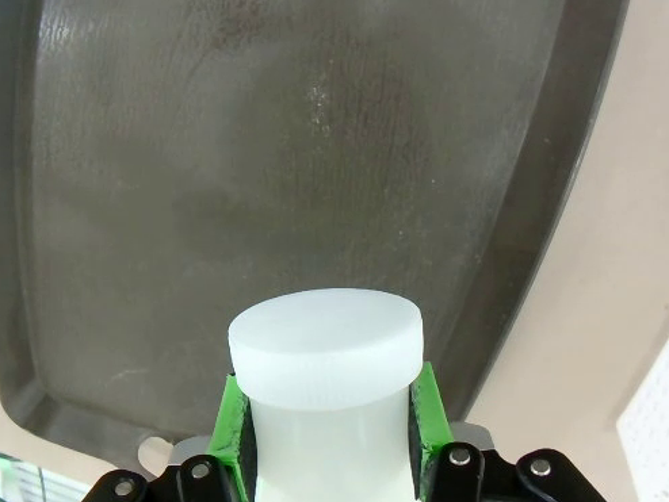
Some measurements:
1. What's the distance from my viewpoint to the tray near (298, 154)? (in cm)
21.9 cm
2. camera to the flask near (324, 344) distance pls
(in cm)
12.0 cm
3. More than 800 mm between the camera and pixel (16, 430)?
no
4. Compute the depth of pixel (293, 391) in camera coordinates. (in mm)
117 mm
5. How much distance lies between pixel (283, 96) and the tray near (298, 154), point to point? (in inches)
1.1 in
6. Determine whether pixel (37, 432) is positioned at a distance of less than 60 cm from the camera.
yes
